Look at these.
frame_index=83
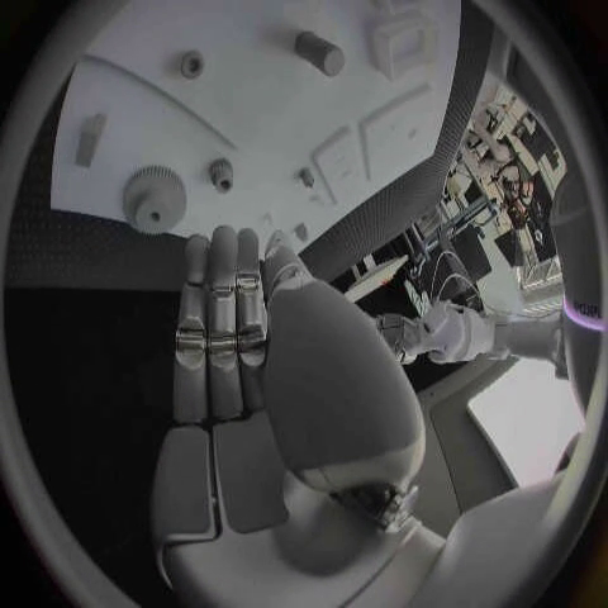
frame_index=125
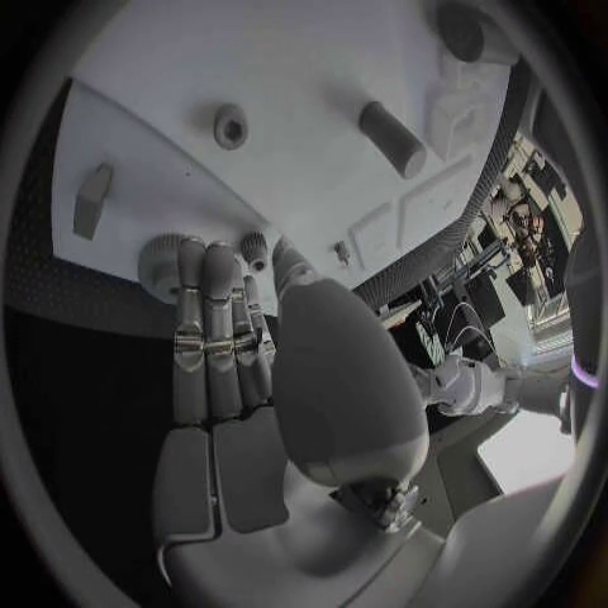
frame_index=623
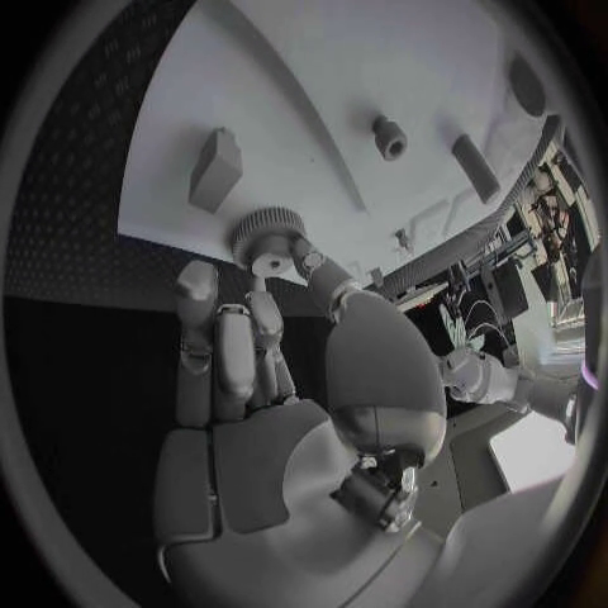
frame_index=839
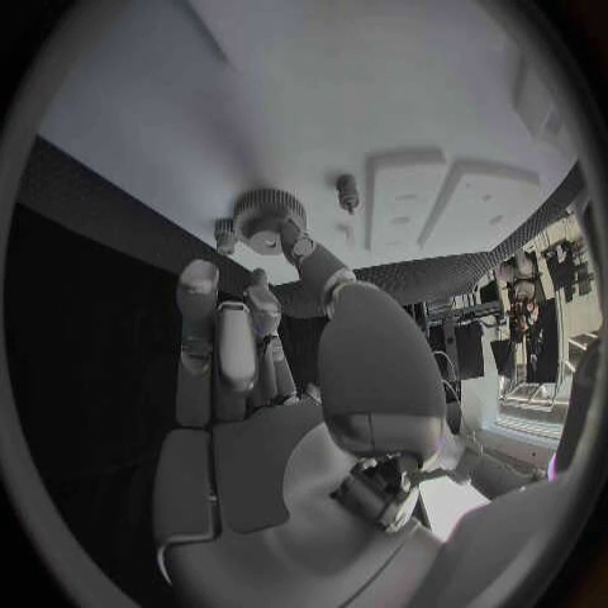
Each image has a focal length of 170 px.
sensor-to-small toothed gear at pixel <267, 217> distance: 12 cm
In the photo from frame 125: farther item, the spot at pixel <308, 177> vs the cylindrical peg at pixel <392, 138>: the spot at pixel <308, 177>
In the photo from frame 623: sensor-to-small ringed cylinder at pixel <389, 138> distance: 5 cm
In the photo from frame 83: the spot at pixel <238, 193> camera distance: 17 cm
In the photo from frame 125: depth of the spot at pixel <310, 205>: 12 cm
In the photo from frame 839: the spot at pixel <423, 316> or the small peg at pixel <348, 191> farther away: the spot at pixel <423, 316>
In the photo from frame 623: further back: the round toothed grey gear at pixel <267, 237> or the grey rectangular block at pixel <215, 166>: the round toothed grey gear
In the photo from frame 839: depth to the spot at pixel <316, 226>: 15 cm
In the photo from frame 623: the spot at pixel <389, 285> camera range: 45 cm
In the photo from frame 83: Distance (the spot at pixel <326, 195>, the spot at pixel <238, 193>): 13 cm
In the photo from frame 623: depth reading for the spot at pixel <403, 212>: 15 cm
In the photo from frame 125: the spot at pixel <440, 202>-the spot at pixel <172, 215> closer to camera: the spot at pixel <172, 215>
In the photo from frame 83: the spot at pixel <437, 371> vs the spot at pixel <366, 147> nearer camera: the spot at pixel <366, 147>
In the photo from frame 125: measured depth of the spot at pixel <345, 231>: 17 cm
